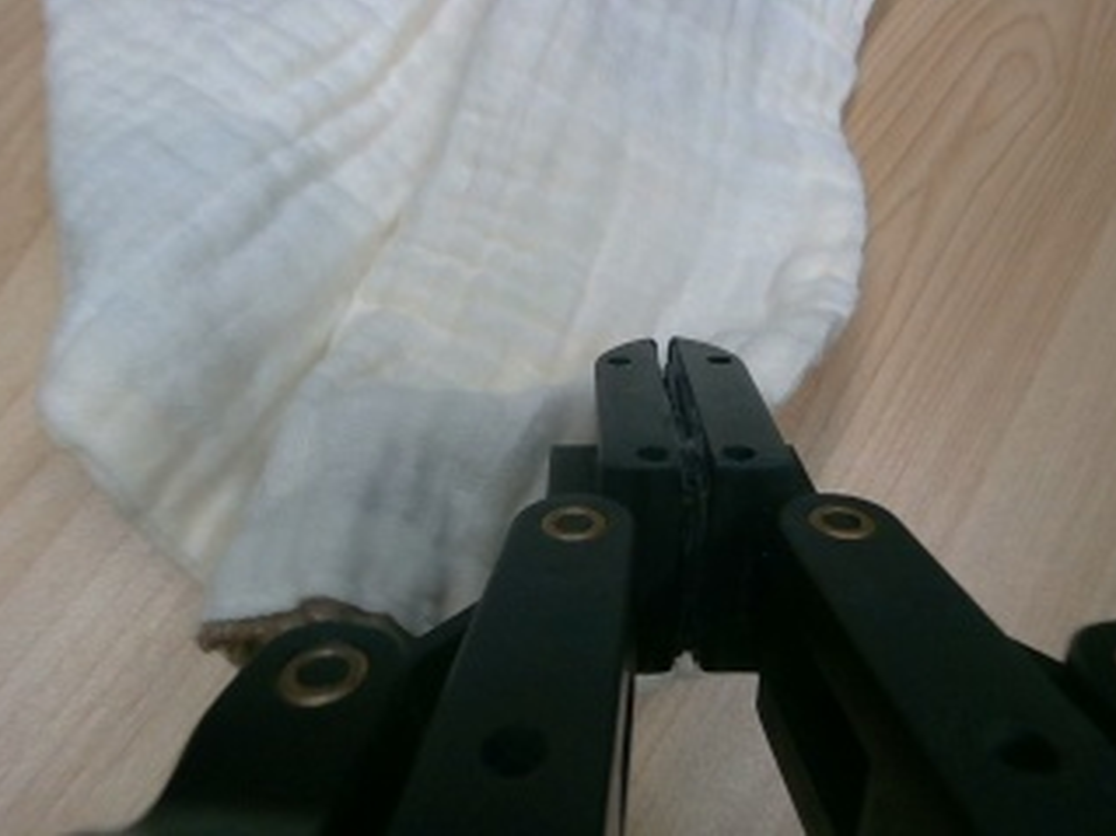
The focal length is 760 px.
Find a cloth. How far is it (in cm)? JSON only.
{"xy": [446, 225], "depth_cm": 14.1}
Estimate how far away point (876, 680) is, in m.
0.055
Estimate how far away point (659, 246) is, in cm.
14.8
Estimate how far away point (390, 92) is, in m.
0.149
